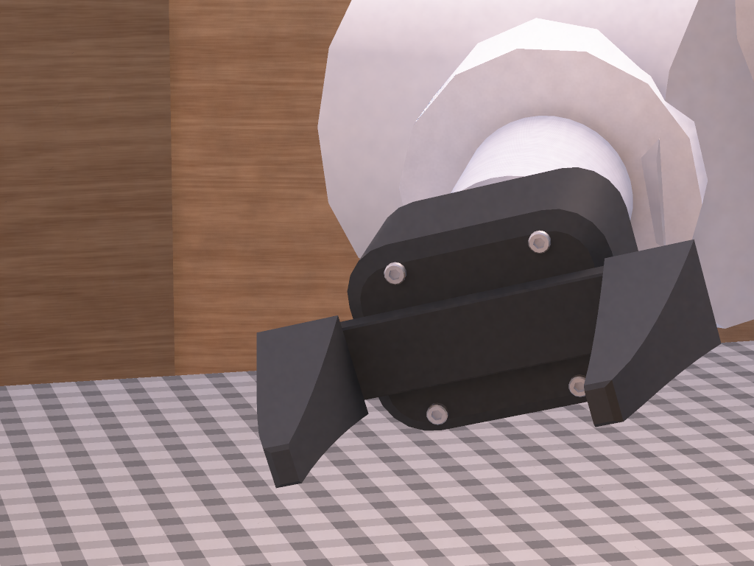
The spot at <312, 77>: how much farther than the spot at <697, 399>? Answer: approx. 196.3 centimeters
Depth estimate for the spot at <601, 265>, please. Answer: approx. 48.5 centimeters
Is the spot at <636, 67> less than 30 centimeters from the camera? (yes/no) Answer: no
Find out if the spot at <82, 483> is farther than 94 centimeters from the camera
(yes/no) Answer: yes
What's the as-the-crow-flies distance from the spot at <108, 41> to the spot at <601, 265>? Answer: approx. 286.9 centimeters
